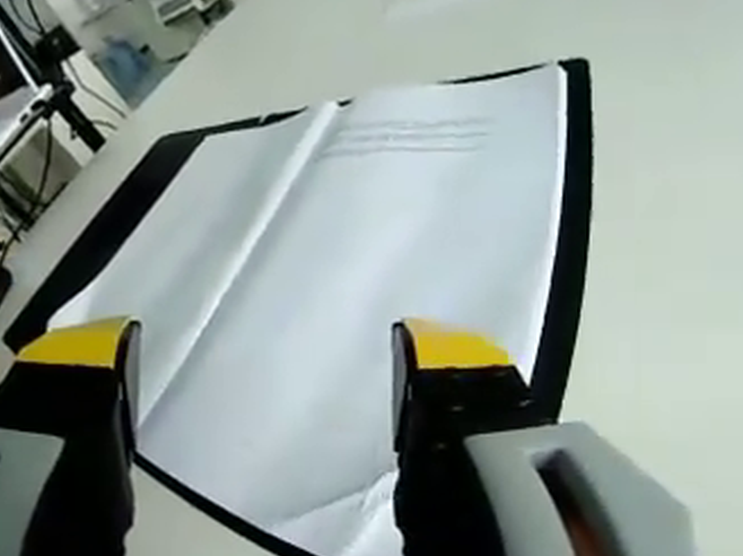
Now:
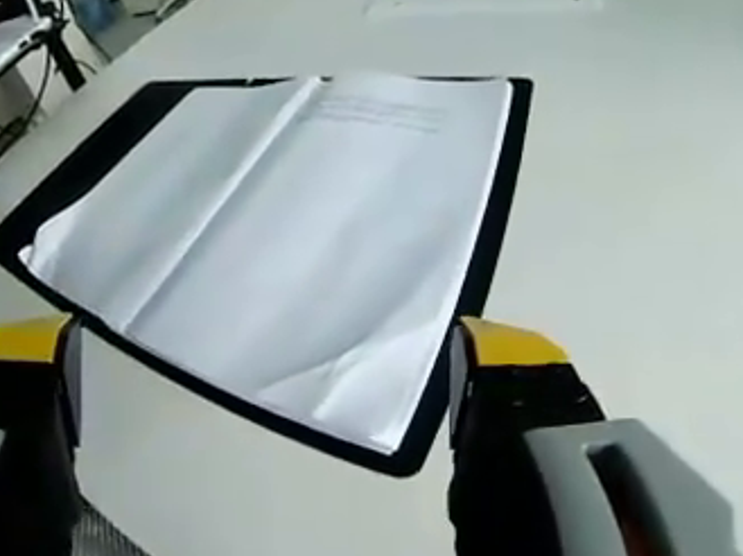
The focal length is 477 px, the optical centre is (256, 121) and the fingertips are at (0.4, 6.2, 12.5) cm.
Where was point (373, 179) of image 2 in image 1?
[413, 220]
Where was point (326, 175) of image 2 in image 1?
[354, 223]
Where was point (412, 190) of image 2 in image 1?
[462, 226]
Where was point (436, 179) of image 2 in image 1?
[493, 201]
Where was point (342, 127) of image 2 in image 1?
[367, 161]
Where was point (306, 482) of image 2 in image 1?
out of view
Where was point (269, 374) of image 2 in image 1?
[297, 502]
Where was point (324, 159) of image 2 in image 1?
[350, 202]
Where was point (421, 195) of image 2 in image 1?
[474, 230]
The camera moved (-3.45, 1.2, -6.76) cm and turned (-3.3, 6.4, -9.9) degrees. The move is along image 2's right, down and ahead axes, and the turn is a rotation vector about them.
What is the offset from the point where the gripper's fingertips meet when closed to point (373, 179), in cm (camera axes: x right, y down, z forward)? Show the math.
In image 1: (413, 220)
Lens distortion: small
Corrected for the turn = (413, 220) rotated by (3.3, -6.4, 9.9) degrees = (339, 209)
Parallax in x = 339 - 373 = -34 px
Pixels from centre = 339 - 256 = 83 px
Depth = (focal length * move right - pixels from centre * move ahead) / parallax = (477 * (-3.45) - 83 * (-6.76)) / (-34) = (-1645.65 - (-561.08)) / (-34) = -1084.57 / (-34) = 31.9 cm
Right of the camera ≈ 8.0 cm
Down from the camera ≈ 4.0 cm
From the fingertips = (right, down, depth) - fingertips = (8.0, 4.0, 31.9) - (0.4, 6.2, 12.5) = (7.6, -2.2, 19.4) cm
Would closing now pinch that exact spot? no
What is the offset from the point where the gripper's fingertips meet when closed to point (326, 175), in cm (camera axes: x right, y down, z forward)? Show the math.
In image 1: (354, 223)
Lens distortion: small
Corrected for the turn = (354, 223) rotated by (3.3, -6.4, 9.9) degrees = (283, 204)
Parallax in x = 283 - 326 = -43 px
Pixels from centre = 283 - 256 = 27 px
Depth = (focal length * move right - pixels from centre * move ahead) / parallax = (477 * (-3.45) - 27 * (-6.76)) / (-43) = (-1645.65 - (-182.52)) / (-43) = -1463.13 / (-43) = 34.0 cm
Right of the camera = (x - centre x) * depth / focal length = (326 - 256) * 34.0 / 477 = 5.0 cm
Down from the camera = (y - centre y) * depth / focal length = (175 - 121) * 34.0 / 477 = 3.8 cm
From the fingertips = (right, down, depth) - fingertips = (5.0, 3.8, 34.0) - (0.4, 6.2, 12.5) = (4.6, -2.4, 21.5) cm
Would closing now pinch that exact spot? no
